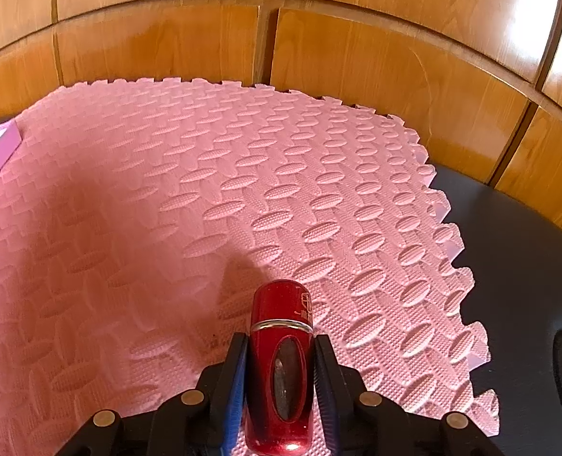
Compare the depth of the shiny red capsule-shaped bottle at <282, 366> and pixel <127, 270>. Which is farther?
pixel <127, 270>
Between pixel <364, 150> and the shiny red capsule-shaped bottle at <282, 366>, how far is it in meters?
0.231
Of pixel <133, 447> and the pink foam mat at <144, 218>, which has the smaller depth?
pixel <133, 447>
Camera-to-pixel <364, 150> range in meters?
0.271
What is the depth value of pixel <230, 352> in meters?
0.096
